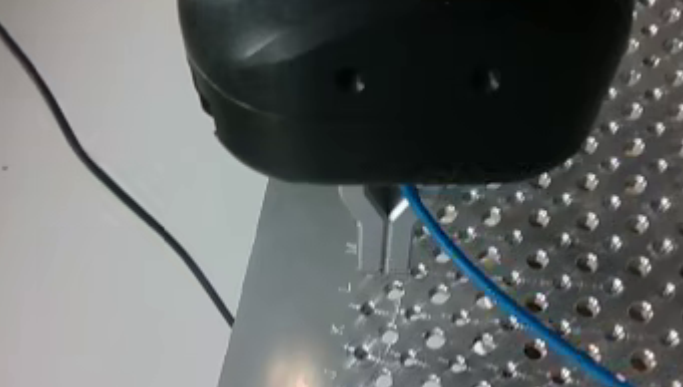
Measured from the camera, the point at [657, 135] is 0.282 m away.
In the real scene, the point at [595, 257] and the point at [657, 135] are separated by 0.069 m, point to point.
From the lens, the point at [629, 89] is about 0.297 m away.
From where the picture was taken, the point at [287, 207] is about 0.303 m away.
